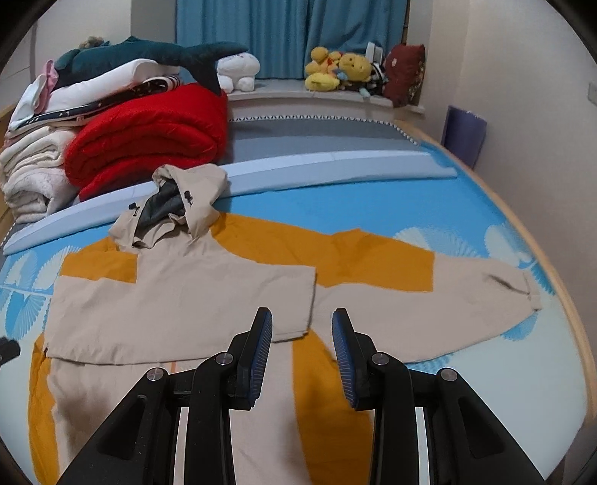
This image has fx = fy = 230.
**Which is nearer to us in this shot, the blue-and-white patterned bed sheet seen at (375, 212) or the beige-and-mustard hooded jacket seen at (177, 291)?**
The beige-and-mustard hooded jacket

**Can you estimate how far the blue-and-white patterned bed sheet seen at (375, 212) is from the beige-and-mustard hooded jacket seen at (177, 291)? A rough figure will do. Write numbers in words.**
Four hundred thirty-one millimetres

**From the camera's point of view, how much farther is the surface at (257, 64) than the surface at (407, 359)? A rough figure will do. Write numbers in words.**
Six hundred fourteen millimetres

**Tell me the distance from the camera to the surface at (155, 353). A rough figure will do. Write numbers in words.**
Two hundred fifty-four millimetres

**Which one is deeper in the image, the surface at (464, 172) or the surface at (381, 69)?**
The surface at (381, 69)

